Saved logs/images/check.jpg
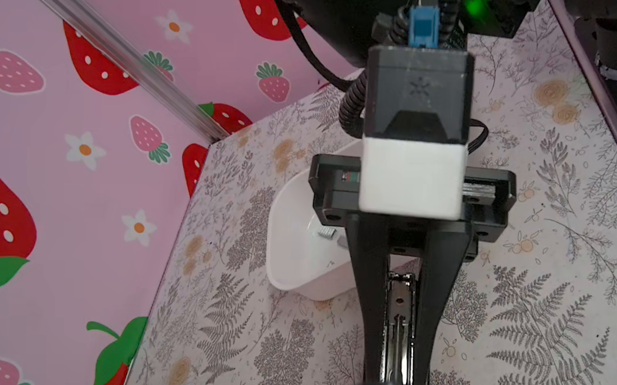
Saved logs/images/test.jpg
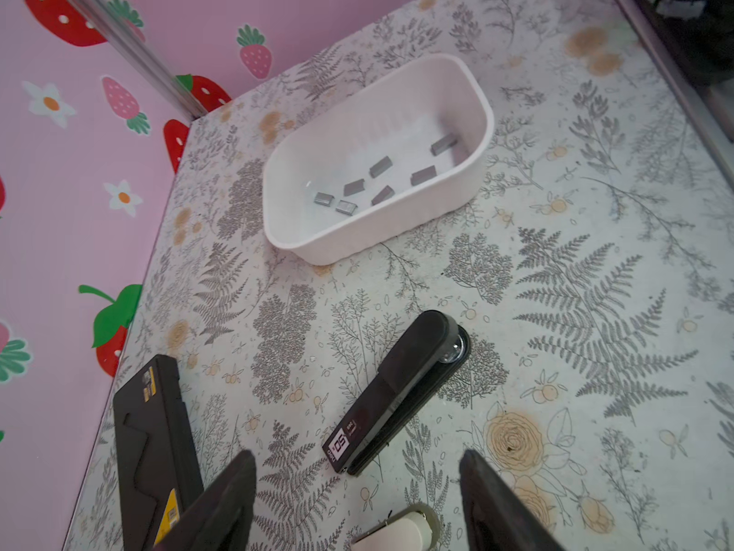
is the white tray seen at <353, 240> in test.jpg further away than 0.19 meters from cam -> Yes
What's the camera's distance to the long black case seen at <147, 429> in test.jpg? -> That's 0.346 meters.
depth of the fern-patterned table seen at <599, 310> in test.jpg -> Somewhere near 0.242 meters.
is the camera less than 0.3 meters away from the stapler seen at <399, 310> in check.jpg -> Yes
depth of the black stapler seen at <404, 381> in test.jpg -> Looks like 0.226 meters.
